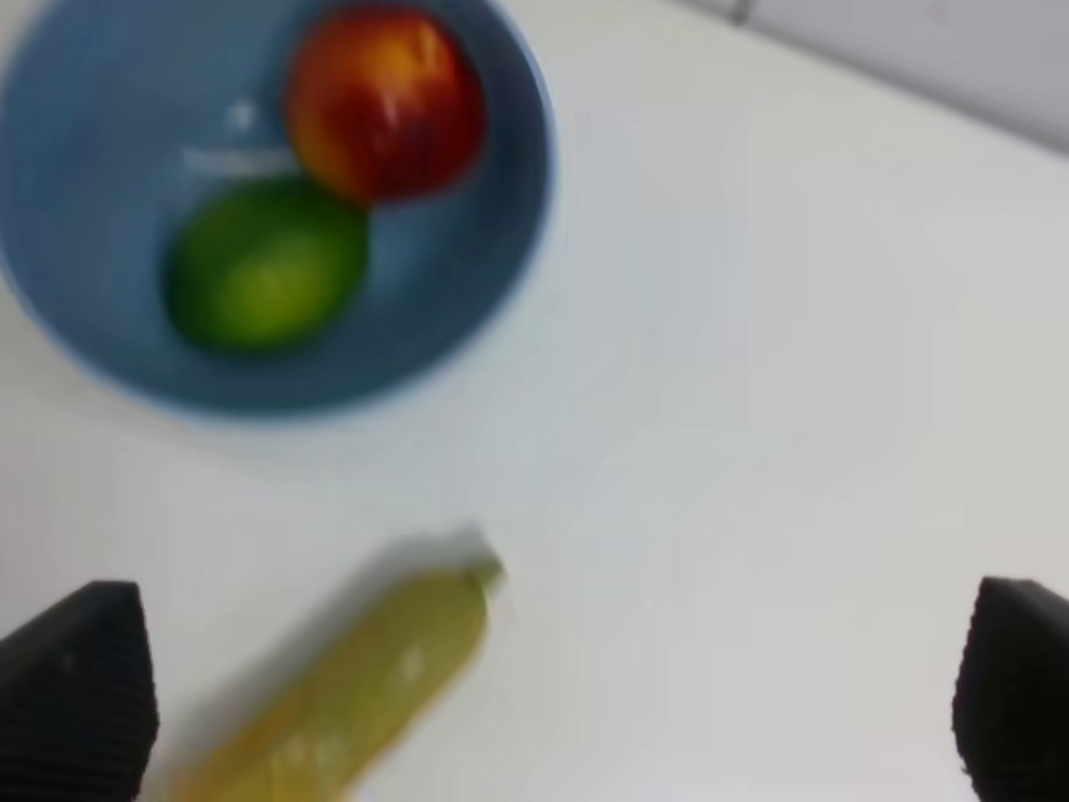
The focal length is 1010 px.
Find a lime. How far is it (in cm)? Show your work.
Location: (264, 268)
Edges: (167, 266), (366, 266)
Apparent span = 366 - 167 = 199 px
Physical span ~ 7.8 cm
Distance from the camera = focal length * physical span / apparent span = 1010 * 7.8 / 199 = 39.6 cm
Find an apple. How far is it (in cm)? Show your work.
Location: (385, 92)
Edges: (288, 126), (478, 78)
Apparent span = sqrt((478 - 288)**2 + (126 - 78)**2) = 196 px
Physical span ~ 7.7 cm
Distance from the camera = focal length * physical span / apparent span = 1010 * 7.7 / 196 = 39.7 cm
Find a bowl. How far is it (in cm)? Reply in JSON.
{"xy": [142, 107], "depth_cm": 40.8}
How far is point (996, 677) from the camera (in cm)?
11.3
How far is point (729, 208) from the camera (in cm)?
47.2
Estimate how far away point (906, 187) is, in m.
0.48
